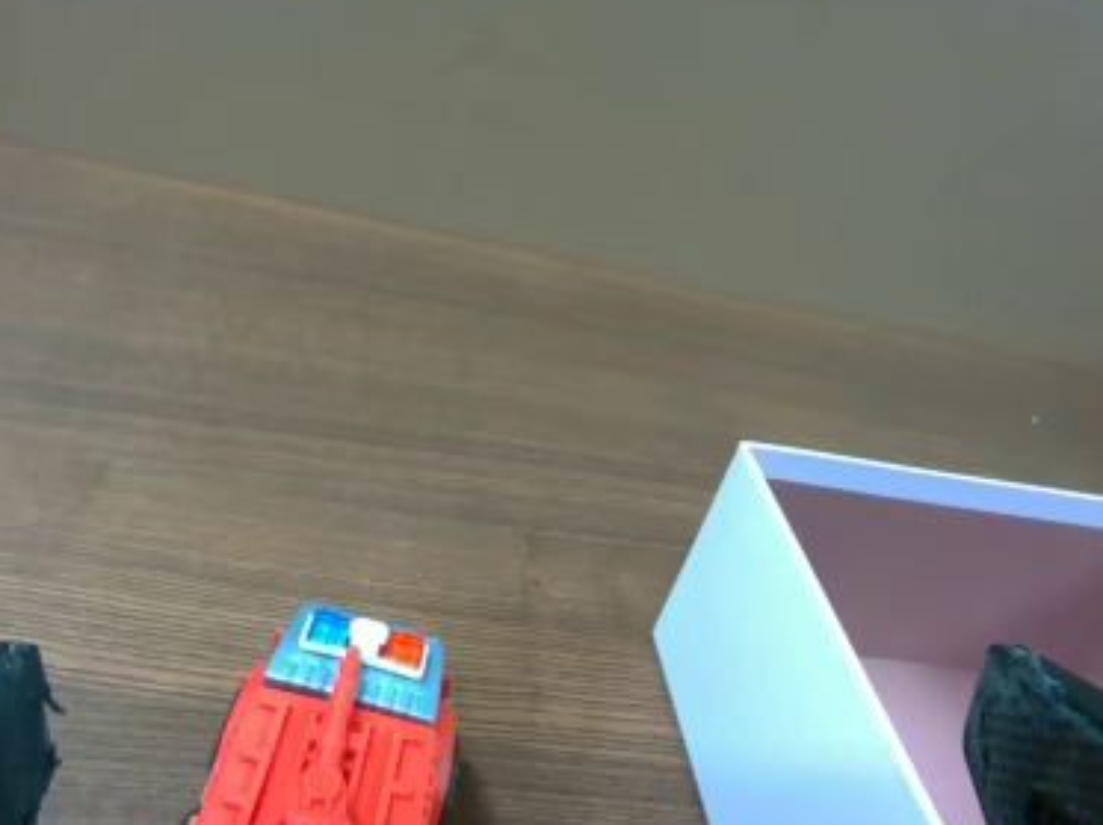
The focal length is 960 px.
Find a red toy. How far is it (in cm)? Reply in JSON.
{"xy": [329, 767], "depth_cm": 19.7}
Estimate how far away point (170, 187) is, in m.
0.582
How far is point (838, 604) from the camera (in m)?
0.352
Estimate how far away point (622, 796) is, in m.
0.294
